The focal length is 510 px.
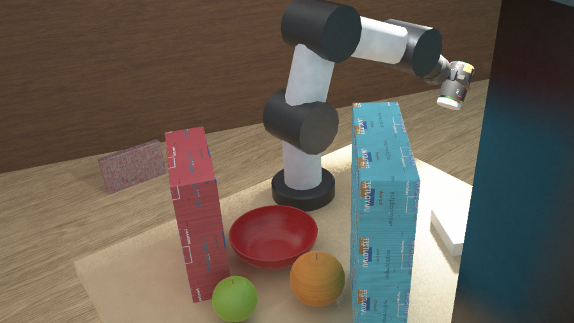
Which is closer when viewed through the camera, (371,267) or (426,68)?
(371,267)

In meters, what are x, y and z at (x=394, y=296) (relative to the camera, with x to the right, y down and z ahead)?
(0.125, 0.157, 0.597)

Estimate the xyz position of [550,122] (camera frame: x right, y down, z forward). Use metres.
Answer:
(0.231, -0.034, 0.448)

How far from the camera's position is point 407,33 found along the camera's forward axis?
996mm

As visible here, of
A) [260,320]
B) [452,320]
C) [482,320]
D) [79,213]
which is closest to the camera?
[482,320]

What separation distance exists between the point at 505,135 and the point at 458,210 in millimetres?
431

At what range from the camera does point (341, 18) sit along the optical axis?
848 mm

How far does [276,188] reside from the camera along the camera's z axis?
3.263ft

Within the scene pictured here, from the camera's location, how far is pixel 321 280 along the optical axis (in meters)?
0.730

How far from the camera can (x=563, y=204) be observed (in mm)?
451

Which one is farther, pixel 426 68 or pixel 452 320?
pixel 426 68

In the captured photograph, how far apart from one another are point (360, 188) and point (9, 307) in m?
1.957

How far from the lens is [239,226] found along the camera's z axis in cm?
89.5

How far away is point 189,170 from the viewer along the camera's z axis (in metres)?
0.716

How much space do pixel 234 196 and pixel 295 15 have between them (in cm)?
38.1

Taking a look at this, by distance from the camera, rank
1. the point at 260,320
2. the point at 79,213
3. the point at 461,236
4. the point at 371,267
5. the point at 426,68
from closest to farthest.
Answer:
the point at 371,267 → the point at 260,320 → the point at 461,236 → the point at 426,68 → the point at 79,213

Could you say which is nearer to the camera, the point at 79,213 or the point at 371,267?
the point at 371,267

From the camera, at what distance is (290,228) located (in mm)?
916

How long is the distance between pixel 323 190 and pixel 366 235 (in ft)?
1.397

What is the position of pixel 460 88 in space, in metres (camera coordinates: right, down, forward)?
(0.419, -0.175, 1.231)

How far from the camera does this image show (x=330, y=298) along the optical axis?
74.0cm

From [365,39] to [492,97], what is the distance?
1.428 ft

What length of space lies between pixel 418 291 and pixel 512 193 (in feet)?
1.050
